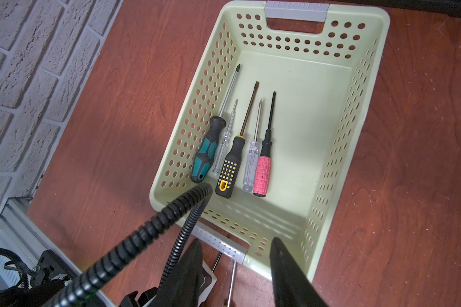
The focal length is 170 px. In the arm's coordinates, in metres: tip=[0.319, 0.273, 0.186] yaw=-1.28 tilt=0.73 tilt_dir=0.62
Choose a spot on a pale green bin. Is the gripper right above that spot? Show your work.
Pale green bin: pixel (306, 106)
Going straight down, the gripper lands at: (272, 214)
Offset right in the picture ≈ 0.058 m
Offset up in the picture ≈ 0.154 m
Picture right, in the arm's axes = (cos(yaw), sin(yaw)) = (cos(-1.28), sin(-1.28)) = (0.287, -0.958)
Picture up, in the arm's axes = (-sin(yaw), cos(yaw)) = (0.958, 0.287)
Move = offset right · picture right + offset up · picture up = 0.058 · (0.287, -0.958) + 0.154 · (0.958, 0.287) = (0.164, -0.011) m
New position = tip + move = (0.319, 0.273) + (0.164, -0.011) = (0.483, 0.262) m
Length of the move = √(0.164² + (-0.011)²) = 0.164 m
Lined up (within 0.02 m)? 0.164 ≥ 0.02, so no
